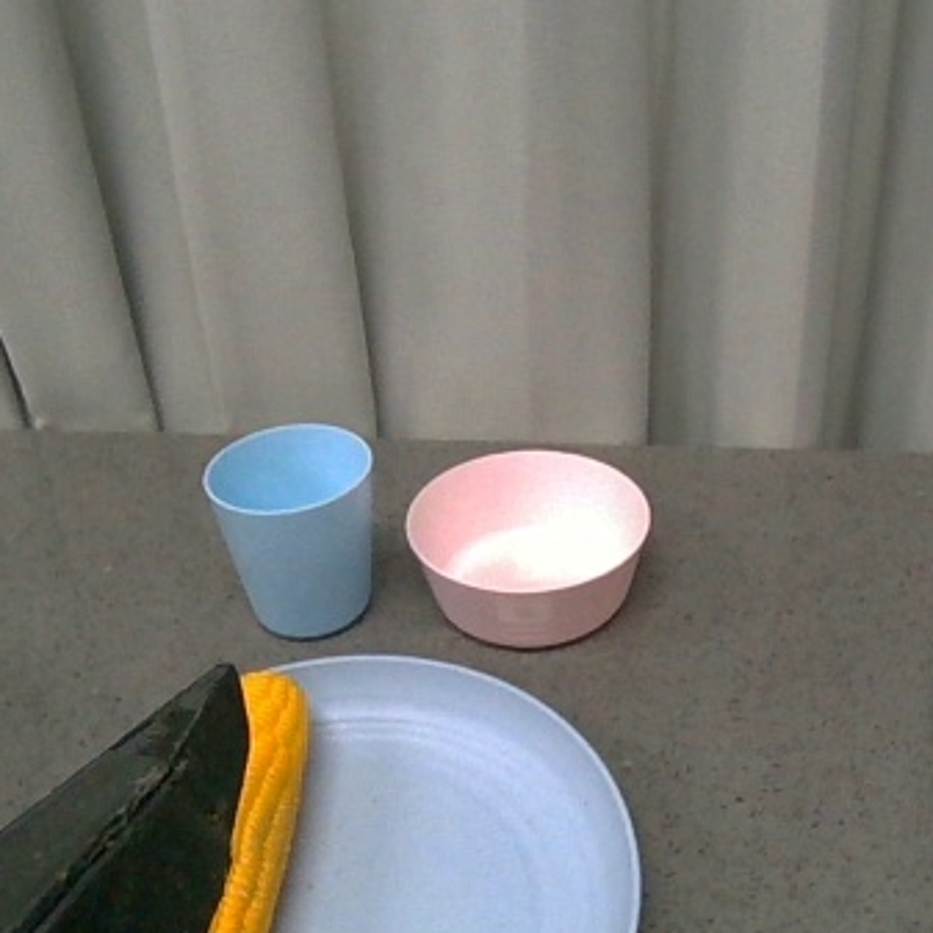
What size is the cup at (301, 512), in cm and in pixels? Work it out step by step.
True size ≈ 10.2 cm
Endpoints: (274, 429), (340, 626)
Size in pixels = √((340 − 274)² + (626 − 429)²) = 208 px
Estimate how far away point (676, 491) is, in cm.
64.3
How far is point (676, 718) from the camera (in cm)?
48.3
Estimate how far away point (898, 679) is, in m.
0.501
